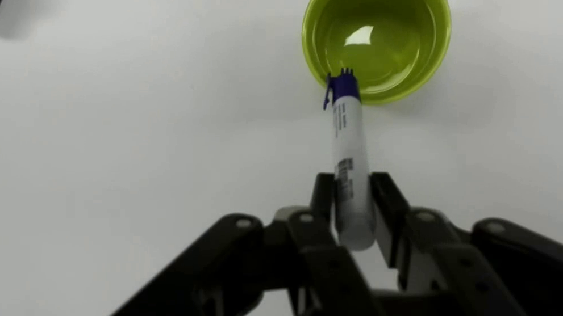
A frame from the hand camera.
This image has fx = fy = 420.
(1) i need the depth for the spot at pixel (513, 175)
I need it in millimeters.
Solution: 329 millimeters, roughly.
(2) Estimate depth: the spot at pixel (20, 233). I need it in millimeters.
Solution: Looks like 432 millimeters.
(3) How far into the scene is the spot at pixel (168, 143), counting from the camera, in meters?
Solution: About 0.383 meters from the camera.
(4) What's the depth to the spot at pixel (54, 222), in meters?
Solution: About 0.422 meters.
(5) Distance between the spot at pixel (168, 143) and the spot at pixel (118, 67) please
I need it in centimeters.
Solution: Just about 8.4 centimeters.
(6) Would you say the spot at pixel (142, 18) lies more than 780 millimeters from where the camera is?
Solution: Nope.
